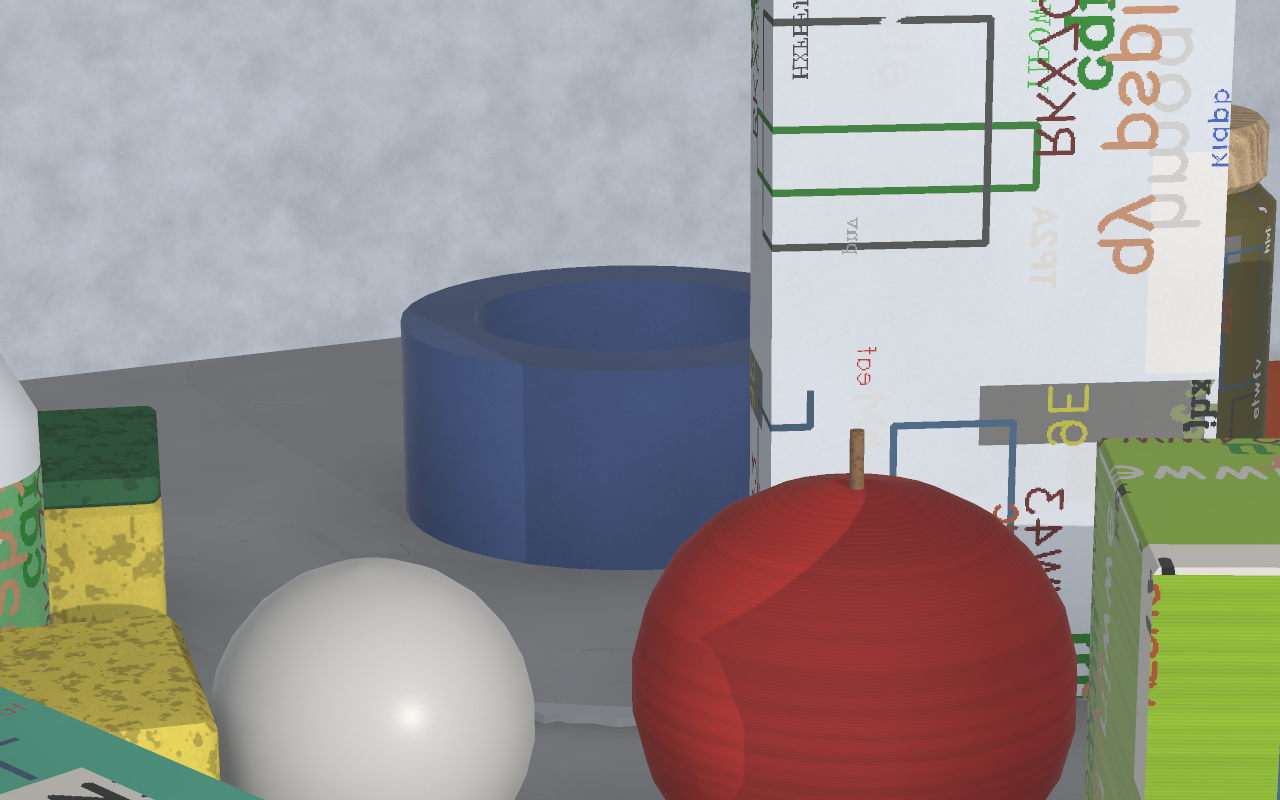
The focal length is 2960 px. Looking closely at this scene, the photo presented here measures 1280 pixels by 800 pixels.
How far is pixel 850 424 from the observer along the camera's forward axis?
1.926ft

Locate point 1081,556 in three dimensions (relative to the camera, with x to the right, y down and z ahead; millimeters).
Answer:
(89, 32, 598)

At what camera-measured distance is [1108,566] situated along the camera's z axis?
1.438 ft

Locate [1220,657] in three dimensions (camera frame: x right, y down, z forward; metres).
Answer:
(0.077, 0.034, 0.394)

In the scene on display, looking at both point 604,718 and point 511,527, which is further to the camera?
point 511,527

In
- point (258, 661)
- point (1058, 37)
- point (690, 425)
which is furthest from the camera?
point (690, 425)

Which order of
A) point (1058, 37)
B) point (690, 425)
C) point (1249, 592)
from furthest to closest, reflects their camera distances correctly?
point (690, 425), point (1058, 37), point (1249, 592)

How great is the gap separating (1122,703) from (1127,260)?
17.8cm

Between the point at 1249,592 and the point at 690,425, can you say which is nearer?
the point at 1249,592

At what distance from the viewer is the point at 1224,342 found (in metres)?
0.68

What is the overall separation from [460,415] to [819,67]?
0.17m

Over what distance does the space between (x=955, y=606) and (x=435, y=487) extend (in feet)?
0.82

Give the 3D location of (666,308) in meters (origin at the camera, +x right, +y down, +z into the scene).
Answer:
(0.007, -0.024, 0.770)

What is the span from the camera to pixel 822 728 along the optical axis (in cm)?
47.9

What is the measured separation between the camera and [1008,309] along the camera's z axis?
1.915 ft

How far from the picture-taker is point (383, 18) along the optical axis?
3166 millimetres

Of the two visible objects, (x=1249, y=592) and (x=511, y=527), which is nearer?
(x=1249, y=592)

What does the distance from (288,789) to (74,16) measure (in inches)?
106.04

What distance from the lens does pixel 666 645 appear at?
0.50 metres

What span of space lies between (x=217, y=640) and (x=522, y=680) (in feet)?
0.50

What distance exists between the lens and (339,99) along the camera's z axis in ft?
10.43

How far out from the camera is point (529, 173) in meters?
3.25

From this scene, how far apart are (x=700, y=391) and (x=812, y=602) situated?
0.20 meters
